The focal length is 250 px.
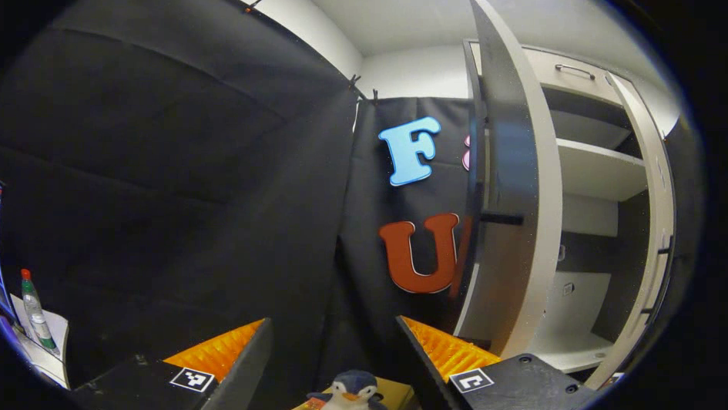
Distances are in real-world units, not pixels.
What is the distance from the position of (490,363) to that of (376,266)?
3.359ft

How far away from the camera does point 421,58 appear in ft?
5.966

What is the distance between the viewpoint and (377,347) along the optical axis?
0.986 metres

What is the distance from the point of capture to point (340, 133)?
3.677ft

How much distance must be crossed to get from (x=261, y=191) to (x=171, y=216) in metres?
0.307

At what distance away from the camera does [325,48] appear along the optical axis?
5.427 ft

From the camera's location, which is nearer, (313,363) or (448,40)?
(313,363)

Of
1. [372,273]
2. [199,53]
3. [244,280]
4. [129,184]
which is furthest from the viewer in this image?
[372,273]

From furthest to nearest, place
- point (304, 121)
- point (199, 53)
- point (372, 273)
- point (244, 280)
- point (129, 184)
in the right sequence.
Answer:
1. point (372, 273)
2. point (304, 121)
3. point (244, 280)
4. point (199, 53)
5. point (129, 184)

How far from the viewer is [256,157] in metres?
0.693

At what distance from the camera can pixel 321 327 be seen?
1.038 metres

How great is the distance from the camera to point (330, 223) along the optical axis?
42.68 inches

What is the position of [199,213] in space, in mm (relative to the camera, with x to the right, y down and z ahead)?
(-413, 19, 530)

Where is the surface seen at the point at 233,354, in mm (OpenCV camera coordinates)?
(-62, 83, 88)

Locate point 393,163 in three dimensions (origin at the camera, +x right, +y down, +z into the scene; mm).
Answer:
(140, -221, 1165)

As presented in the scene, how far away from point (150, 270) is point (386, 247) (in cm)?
90.6

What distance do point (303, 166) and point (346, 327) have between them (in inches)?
32.97

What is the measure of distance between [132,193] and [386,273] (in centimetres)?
99.6

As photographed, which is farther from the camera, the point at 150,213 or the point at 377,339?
the point at 377,339

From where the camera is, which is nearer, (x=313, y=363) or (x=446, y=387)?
(x=446, y=387)

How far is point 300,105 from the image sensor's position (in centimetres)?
84.0

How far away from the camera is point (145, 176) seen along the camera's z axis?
38.6cm

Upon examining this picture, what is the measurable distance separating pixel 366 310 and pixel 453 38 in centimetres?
248.5
